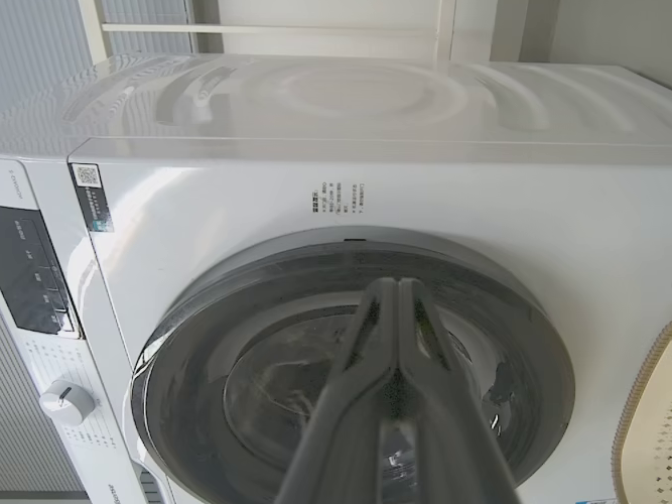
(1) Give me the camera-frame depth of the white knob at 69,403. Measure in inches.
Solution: 20.9
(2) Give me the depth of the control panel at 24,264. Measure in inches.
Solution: 18.0
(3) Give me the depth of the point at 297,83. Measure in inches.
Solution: 21.1
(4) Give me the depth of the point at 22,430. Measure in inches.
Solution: 58.9
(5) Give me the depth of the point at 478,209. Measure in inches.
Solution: 15.8
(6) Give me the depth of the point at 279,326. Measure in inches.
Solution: 18.6
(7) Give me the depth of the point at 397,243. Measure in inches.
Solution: 15.6
